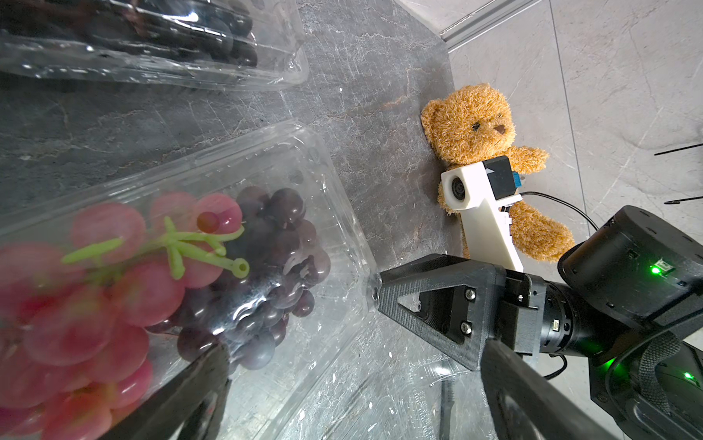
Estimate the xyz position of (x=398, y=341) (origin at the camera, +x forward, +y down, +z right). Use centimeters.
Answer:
(30.5, 13.1, 5.4)

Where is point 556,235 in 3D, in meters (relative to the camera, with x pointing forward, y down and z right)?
(0.399, 0.022, 0.317)

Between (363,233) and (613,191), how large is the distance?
495mm

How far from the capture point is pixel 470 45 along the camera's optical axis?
55.6cm

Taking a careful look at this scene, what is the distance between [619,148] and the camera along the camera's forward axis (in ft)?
1.46

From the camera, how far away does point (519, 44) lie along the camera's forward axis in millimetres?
503

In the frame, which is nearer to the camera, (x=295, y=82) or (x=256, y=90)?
(x=256, y=90)

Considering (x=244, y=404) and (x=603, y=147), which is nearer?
(x=244, y=404)

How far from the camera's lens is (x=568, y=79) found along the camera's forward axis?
0.47m

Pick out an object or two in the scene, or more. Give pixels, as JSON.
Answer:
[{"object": "clear container", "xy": [339, 217]}]

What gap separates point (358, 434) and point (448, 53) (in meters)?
0.62

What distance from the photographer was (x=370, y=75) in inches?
12.70

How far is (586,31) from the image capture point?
0.44 meters

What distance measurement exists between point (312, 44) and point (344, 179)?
0.420 ft

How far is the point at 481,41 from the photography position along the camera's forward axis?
0.54 m

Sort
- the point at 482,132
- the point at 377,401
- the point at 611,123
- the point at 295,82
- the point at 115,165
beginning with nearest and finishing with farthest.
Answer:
the point at 115,165 < the point at 295,82 < the point at 377,401 < the point at 482,132 < the point at 611,123

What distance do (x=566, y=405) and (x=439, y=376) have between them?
342 mm

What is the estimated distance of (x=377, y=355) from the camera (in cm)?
27.7
